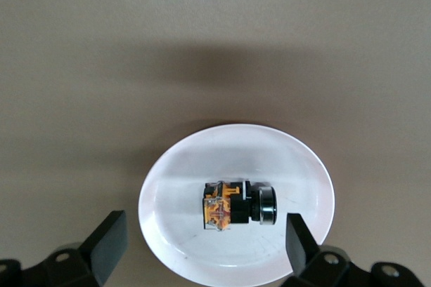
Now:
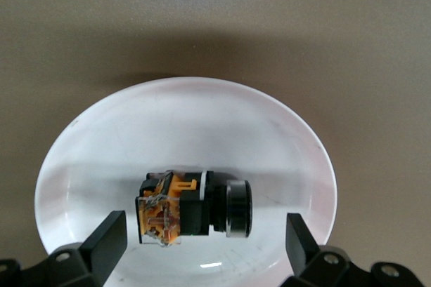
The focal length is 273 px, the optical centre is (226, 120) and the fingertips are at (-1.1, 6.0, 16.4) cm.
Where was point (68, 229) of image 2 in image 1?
[154, 220]
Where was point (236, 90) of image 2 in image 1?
[263, 129]
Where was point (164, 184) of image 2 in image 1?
[218, 190]
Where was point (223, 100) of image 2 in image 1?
[255, 135]
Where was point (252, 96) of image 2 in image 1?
[274, 133]
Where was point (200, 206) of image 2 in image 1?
[243, 204]
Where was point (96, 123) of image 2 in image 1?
[175, 152]
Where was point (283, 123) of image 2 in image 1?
[295, 148]
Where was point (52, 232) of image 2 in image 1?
[146, 222]
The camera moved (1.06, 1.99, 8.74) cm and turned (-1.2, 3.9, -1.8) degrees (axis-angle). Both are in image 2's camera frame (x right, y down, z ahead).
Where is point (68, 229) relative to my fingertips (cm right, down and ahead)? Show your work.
In image 1: (154, 220)
Lens distortion: small
With the camera's turn undone = (154, 220) rotated by (1.2, -3.9, 1.8) degrees = (131, 213)
Shift in x = 131 - 68 = 63 px
Pixels from centre = 131 - 226 = -95 px
Depth = (focal length * move right - pixels from centre * move ahead) / shift = (273 * 1.06 - (-95) * 8.74) / 63 = (289.38 - (-830.3)) / 63 = 1119.68 / 63 = 17.8 cm
Right of the camera = (x - centre x) * depth / focal length = (68 - 226) * 17.8 / 273 = -10.3 cm
Down from the camera = (y - centre y) * depth / focal length = (229 - 120) * 17.8 / 273 = 7.1 cm
Offset = (right, down, depth) - fingertips = (-10.3, 7.1, 17.8) - (-1.1, 6.0, 16.4) = (-9.2, 1.1, 1.4) cm
Would closing now pinch that exact spot? no
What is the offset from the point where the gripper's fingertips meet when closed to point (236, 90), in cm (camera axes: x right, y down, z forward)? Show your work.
In image 1: (263, 129)
Lens distortion: small
With the camera's turn undone = (263, 129) rotated by (1.2, -3.9, 1.8) degrees = (244, 124)
Shift in y = 124 - 90 = 34 px
Pixels from centre = 124 - 120 = 4 px
Depth = (focal length * move down - pixels from centre * move ahead) / shift = (273 * 1.99 - 4 * 8.74) / 34 = (543.27 - 34.96) / 34 = 508.31 / 34 = 15.0 cm
Right of the camera = (x - centre x) * depth / focal length = (236 - 226) * 15.0 / 273 = 0.5 cm
Down from the camera = (y - centre y) * depth / focal length = (90 - 120) * 15.0 / 273 = -1.6 cm
Offset = (right, down, depth) - fingertips = (0.5, -1.6, 15.0) - (-1.1, 6.0, 16.4) = (1.6, -7.6, -1.4) cm
Would closing now pinch that exact spot? no
